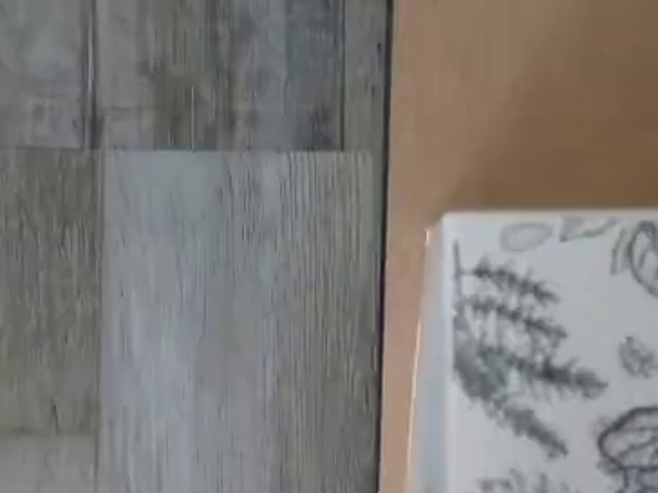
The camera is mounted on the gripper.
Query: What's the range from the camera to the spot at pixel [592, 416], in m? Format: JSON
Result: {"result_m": 0.116}
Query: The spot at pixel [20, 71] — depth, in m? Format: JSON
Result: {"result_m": 0.383}
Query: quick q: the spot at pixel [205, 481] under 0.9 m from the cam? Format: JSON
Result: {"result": true}
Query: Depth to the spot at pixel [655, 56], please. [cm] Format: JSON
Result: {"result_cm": 29.6}
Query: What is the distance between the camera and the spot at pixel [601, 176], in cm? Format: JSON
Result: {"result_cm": 29.8}
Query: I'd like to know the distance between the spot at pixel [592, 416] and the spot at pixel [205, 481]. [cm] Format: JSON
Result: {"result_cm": 27.9}
